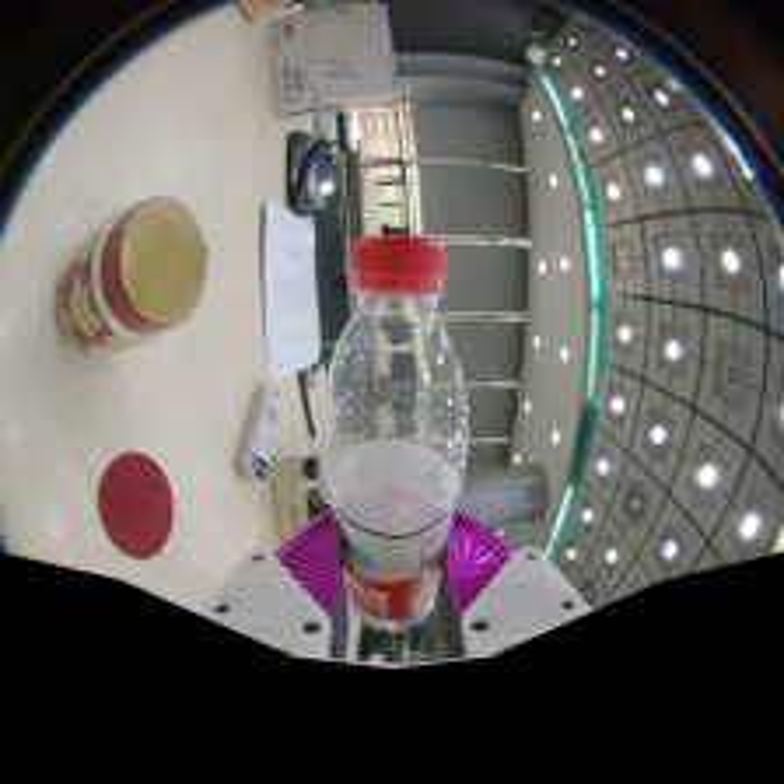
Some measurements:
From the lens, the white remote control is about 352 mm away.
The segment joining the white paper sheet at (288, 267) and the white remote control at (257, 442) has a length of 308 mm.
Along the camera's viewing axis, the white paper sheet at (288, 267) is 481 mm out.
